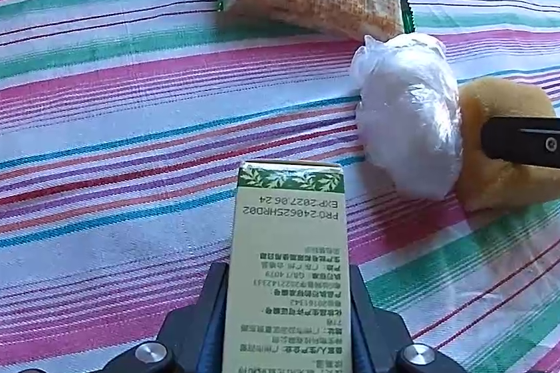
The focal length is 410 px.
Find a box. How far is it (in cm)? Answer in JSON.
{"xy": [287, 288], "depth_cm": 9.5}
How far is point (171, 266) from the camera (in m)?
0.123
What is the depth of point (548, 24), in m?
0.303
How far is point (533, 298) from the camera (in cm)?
14.6
